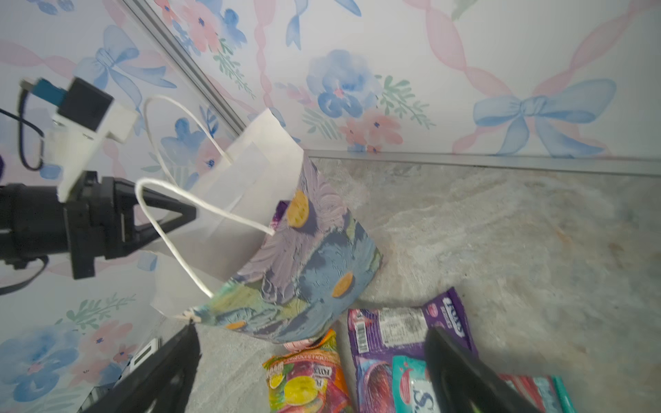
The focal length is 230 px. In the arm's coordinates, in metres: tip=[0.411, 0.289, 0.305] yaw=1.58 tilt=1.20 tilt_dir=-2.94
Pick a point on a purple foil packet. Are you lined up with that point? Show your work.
Purple foil packet: pixel (386, 331)
Spot straight below the gripper: (405, 384)
Error right in the picture ≈ -0.011 m
Error up in the picture ≈ 0.054 m
Picture right, in the arm's axes = (cos(yaw), sin(yaw)) = (cos(1.58), sin(1.58)) = (-0.009, 1.000)
Picture up, in the arm's axes = (-sin(yaw), cos(yaw)) = (-1.000, -0.009)
Move = error right × picture right + error up × picture up = -0.011 × (-0.009, 1.000) + 0.054 × (-1.000, -0.009) = (-0.054, -0.011) m
Goal = tip + move = (0.411, 0.289) + (-0.054, -0.011) = (0.357, 0.278) m
Length of the move = √((-0.054)² + (-0.011)²) = 0.055 m
Lined up (within 0.02 m)? 0.055 ≥ 0.02, so no
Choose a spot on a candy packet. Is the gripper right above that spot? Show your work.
Candy packet: pixel (306, 382)
Spot straight below the gripper: (405, 384)
Error right in the picture ≈ -0.133 m
Error up in the picture ≈ 0.008 m
Picture right, in the arm's axes = (cos(yaw), sin(yaw)) = (cos(1.58), sin(1.58)) = (-0.009, 1.000)
Picture up, in the arm's axes = (-sin(yaw), cos(yaw)) = (-1.000, -0.009)
Move = error right × picture right + error up × picture up = -0.133 × (-0.009, 1.000) + 0.008 × (-1.000, -0.009) = (-0.007, -0.133) m
Goal = tip + move = (0.411, 0.289) + (-0.007, -0.133) = (0.404, 0.156) m
Length of the move = √((-0.007)² + (-0.133)²) = 0.133 m
Lined up (within 0.02 m)? 0.133 ≥ 0.02, so no
